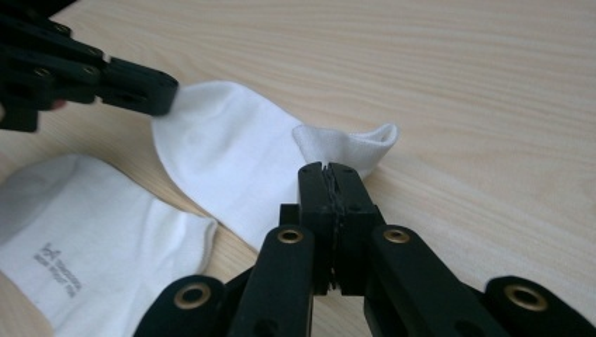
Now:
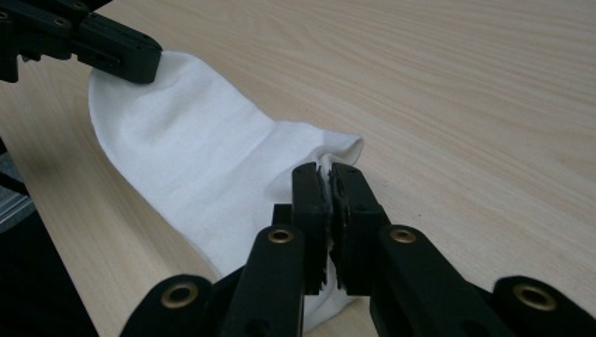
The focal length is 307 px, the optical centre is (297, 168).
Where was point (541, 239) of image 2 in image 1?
hidden
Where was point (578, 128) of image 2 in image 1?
[436, 122]
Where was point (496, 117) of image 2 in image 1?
[364, 121]
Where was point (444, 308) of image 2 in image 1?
on the gripper
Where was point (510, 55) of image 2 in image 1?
[378, 58]
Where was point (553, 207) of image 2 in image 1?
[413, 206]
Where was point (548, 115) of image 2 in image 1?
[411, 113]
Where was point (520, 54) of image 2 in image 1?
[387, 56]
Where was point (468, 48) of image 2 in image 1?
[341, 56]
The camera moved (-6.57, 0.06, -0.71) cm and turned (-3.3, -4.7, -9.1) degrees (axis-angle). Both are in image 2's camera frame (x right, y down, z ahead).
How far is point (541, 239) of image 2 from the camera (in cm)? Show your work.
Match in image 1: hidden, so can't triangulate
Estimated depth ≈ 15.2 cm
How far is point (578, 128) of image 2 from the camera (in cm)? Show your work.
Match in image 1: (436, 122)
Lens distortion: small
With the camera's turn undone = (436, 122) rotated by (3.3, 4.7, 9.1) degrees = (476, 127)
Disparity in x = 476 - 578 = -102 px
Pixels from centre = 476 - 297 = 179 px
Depth = (focal length · move right - pixels from centre · move ahead) / disparity = (307 · (-6.57) - 179 · (-0.71)) / (-102) = (-2016.99 - (-127.09)) / (-102) = -1889.9 / (-102) = 18.5 cm
